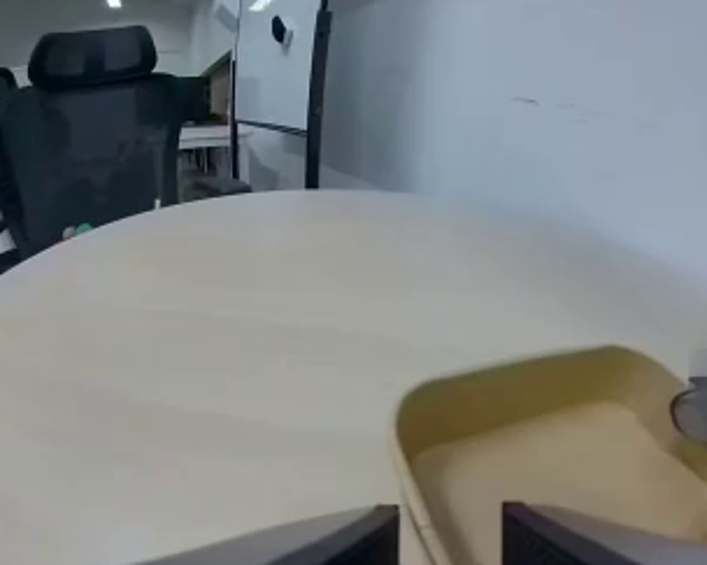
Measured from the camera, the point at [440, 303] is 12 inches away.
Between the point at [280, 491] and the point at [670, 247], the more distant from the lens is the point at [670, 247].
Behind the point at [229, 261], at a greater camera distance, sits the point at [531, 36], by 11 inches.
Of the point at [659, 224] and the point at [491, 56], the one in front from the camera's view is the point at [659, 224].
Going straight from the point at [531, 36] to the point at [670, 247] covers 22 inches.
